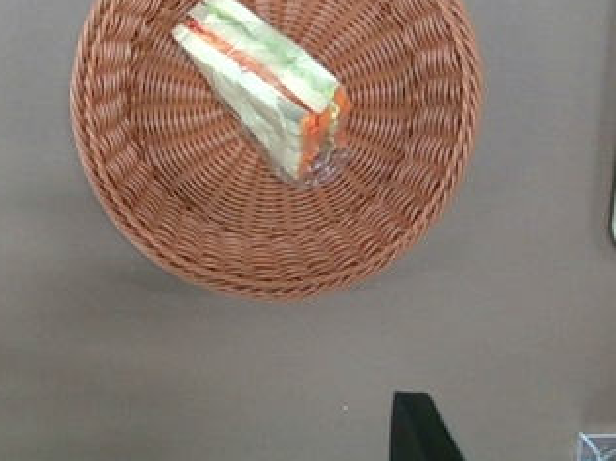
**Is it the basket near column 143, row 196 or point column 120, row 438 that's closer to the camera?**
The basket near column 143, row 196.

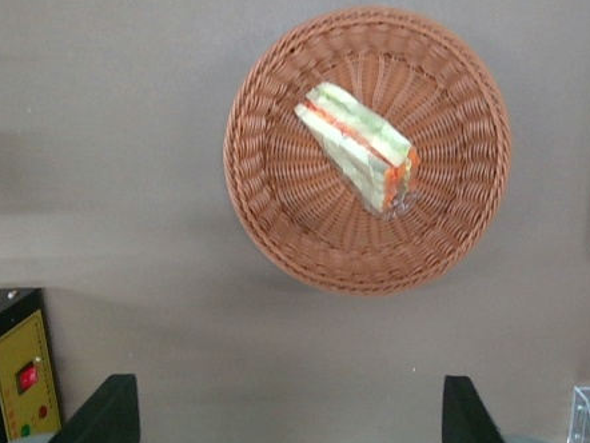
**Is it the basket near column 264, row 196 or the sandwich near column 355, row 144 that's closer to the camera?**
The sandwich.

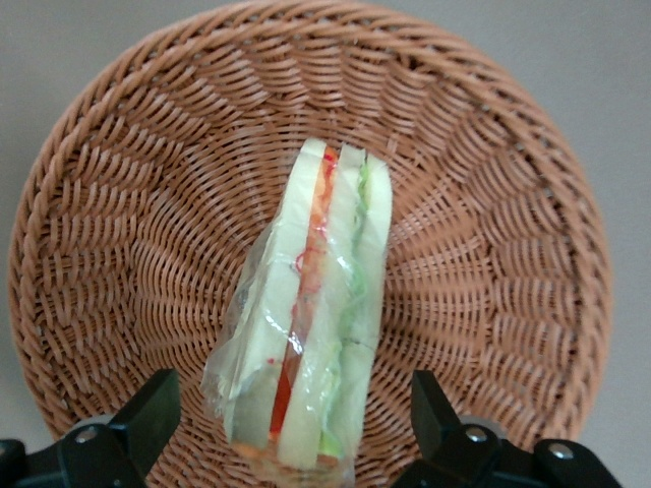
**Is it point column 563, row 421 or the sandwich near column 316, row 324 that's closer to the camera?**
The sandwich near column 316, row 324.

